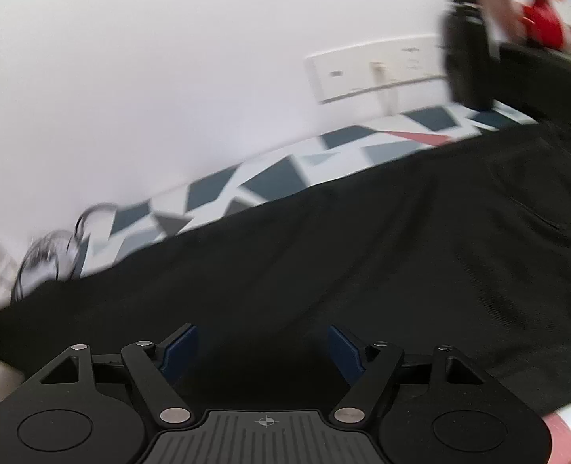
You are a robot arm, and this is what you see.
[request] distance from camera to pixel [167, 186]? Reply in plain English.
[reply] I'd estimate 21.3 in.
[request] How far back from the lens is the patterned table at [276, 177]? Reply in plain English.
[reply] Roughly 18.3 in.
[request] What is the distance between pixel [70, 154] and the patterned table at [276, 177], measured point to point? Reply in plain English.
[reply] Straight line: 15.9 in.
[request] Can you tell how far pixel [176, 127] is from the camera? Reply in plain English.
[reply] 19.1 in.
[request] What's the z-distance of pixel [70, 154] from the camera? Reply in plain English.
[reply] 17.6 in or so.
